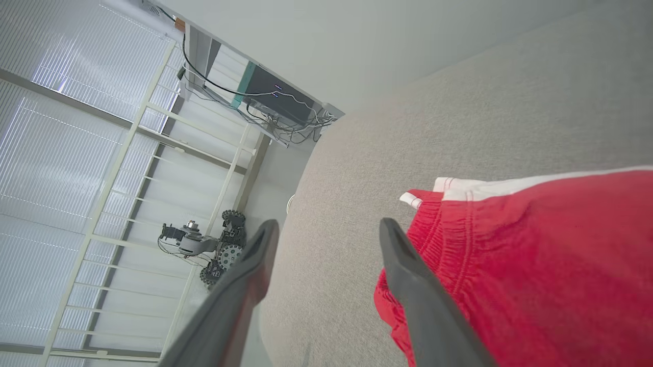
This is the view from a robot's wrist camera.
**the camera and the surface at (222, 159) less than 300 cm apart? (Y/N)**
Y.

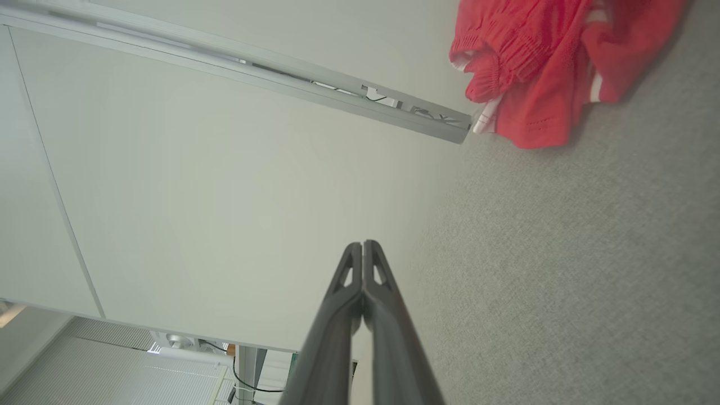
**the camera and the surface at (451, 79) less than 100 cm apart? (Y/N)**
Y.

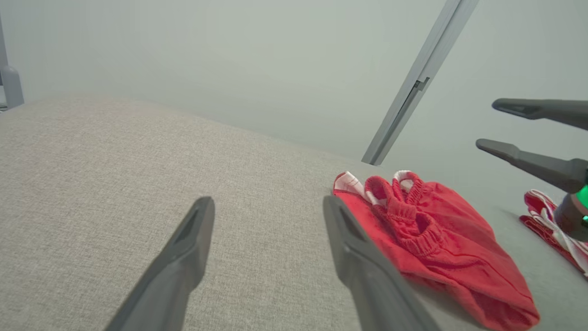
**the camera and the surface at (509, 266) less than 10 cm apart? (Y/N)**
N.

